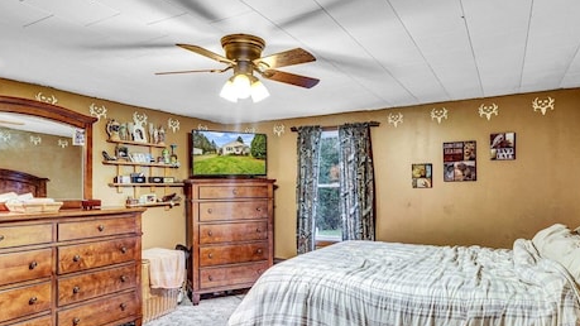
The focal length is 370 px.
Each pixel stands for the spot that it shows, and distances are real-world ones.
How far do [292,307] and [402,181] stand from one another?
112 inches

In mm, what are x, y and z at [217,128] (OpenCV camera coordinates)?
(-1076, -516, 5782)

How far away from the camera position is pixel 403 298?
1.93 meters

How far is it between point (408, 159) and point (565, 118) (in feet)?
5.44

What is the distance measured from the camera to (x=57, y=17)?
228 centimetres

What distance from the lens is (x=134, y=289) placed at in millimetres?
3554

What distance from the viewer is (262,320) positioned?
223 cm

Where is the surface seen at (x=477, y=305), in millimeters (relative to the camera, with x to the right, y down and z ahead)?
(935, 710, 1776)

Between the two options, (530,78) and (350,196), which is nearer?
(530,78)

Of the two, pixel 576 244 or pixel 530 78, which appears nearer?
pixel 576 244

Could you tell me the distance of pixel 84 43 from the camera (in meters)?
2.68

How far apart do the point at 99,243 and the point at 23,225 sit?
610 mm

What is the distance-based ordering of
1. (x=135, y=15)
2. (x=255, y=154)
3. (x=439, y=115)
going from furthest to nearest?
(x=255, y=154) > (x=439, y=115) > (x=135, y=15)

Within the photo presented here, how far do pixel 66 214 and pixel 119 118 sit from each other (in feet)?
5.45

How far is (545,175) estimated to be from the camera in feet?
12.5

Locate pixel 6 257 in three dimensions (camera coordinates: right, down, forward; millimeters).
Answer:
(-1984, 669, 2725)

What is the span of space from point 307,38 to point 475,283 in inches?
71.5

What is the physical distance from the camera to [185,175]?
522 cm

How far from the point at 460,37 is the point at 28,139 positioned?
12.2ft

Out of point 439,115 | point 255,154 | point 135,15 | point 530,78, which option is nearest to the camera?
point 135,15

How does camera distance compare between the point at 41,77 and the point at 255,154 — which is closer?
the point at 41,77

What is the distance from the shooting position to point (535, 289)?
1.82m

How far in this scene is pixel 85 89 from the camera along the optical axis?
3.86 meters
